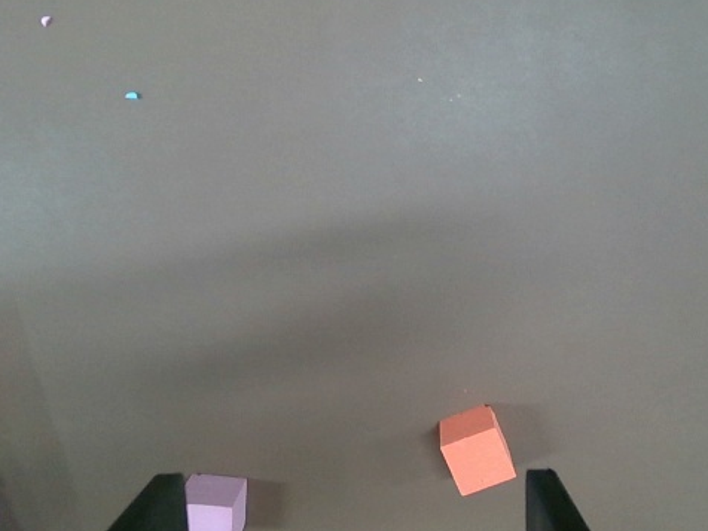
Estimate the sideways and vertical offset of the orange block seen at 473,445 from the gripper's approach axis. 9.2 centimeters right / 16.5 centimeters down
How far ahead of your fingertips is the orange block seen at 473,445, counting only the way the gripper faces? 39.7 centimeters
